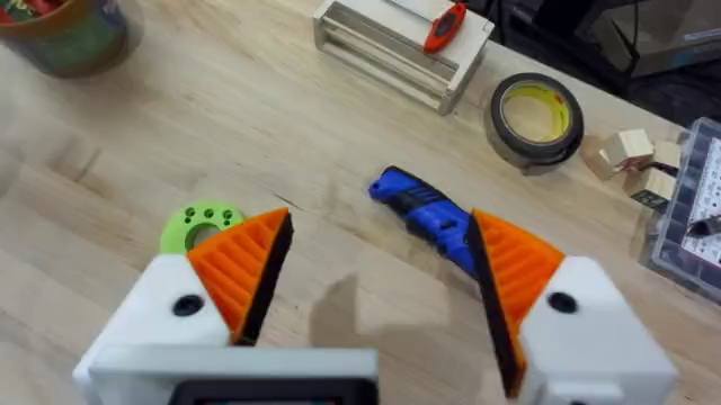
* **estimated 3D distance, the spot at (99, 109) to the spot at (132, 69):** 6 cm
* **depth at the spot at (132, 69):** 50 cm
* **distance camera to the spot at (99, 109):** 48 cm
* **the spot at (150, 75) distance from lens:** 50 cm
* **the spot at (28, 37) camera depth:** 41 cm
* **the spot at (134, 201) camera distance:** 45 cm
* **range to the spot at (318, 160):** 47 cm
